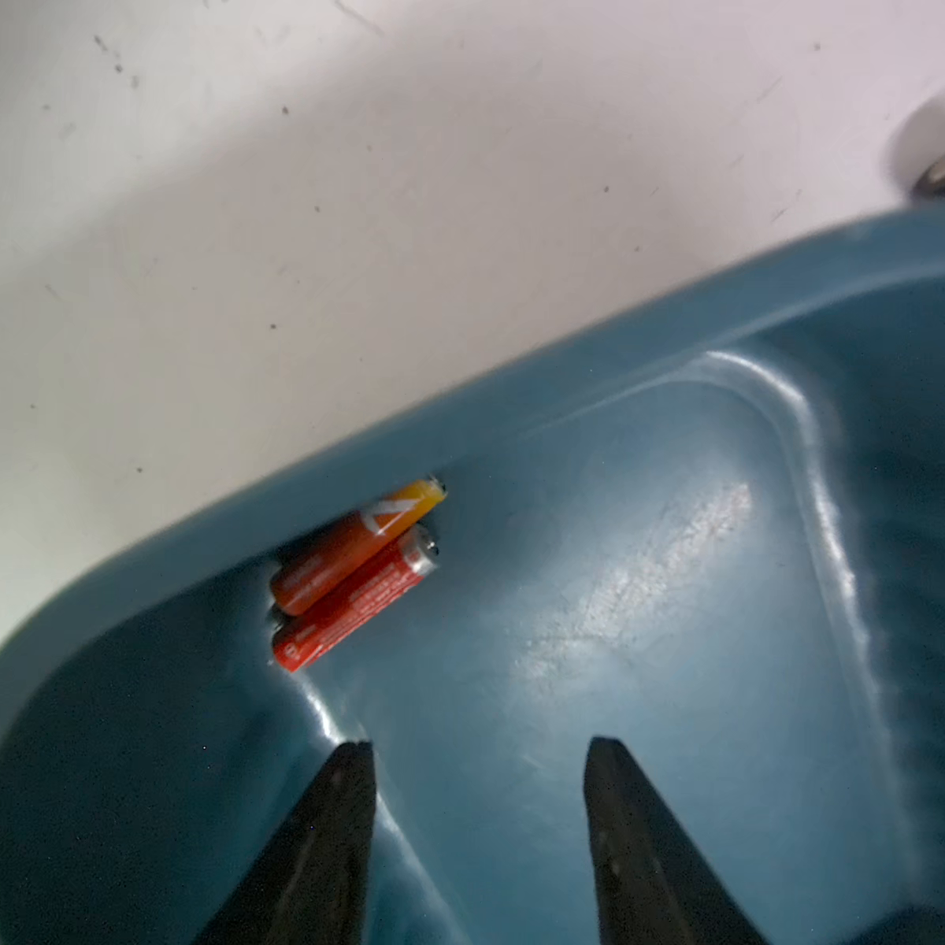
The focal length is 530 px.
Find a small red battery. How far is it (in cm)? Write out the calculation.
Pixel: (379, 582)
Opposite edges: (277, 660), (433, 540)
Apparent size = √((433 - 277)² + (660 - 540)²) = 197 px
Actual size ≈ 4.3 cm
Depth = focal length × actual size / apparent size = 530 × 4.3 / 197 = 11.6 cm
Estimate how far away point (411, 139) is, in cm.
9.9
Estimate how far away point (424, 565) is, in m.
0.113
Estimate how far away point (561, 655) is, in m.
0.133
